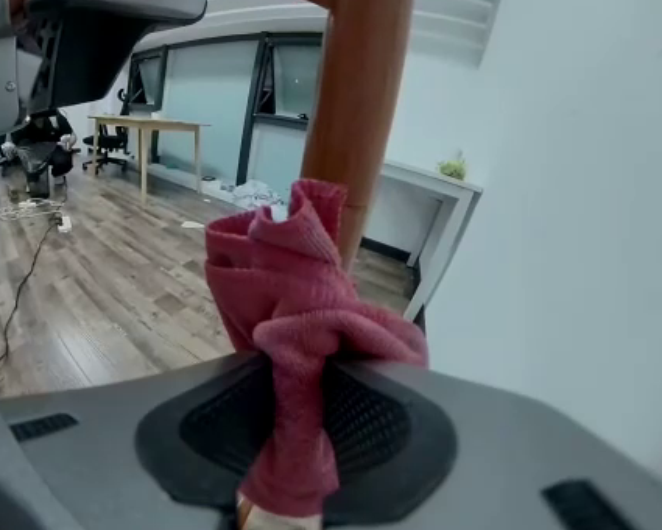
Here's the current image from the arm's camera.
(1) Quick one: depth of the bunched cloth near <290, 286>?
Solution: 0.09 meters.
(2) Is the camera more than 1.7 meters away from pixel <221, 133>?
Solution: Yes.
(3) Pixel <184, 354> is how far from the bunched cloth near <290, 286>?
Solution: 0.89 meters.
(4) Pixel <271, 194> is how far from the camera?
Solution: 2.74 meters.
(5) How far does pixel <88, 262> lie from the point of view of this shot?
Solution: 0.90 meters.
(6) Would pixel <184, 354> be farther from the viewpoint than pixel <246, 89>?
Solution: No.
